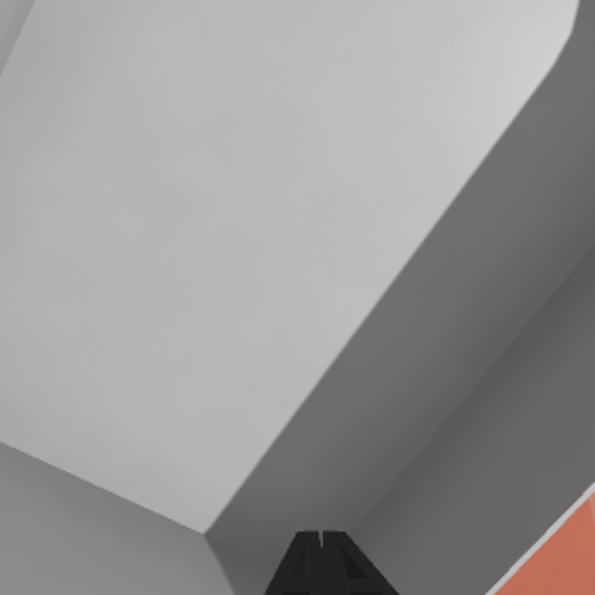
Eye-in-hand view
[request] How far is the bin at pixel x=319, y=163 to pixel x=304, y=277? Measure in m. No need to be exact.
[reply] That's roughly 0.04 m.
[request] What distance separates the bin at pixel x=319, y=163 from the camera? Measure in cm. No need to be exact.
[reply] Close to 25 cm.
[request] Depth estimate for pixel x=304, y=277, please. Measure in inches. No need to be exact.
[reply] Somewhere near 10 in.
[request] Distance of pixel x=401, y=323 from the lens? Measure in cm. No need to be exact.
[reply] Maybe 27 cm.
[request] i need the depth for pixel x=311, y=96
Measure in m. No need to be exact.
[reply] It's roughly 0.24 m from the lens.
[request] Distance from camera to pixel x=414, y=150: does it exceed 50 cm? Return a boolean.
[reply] false
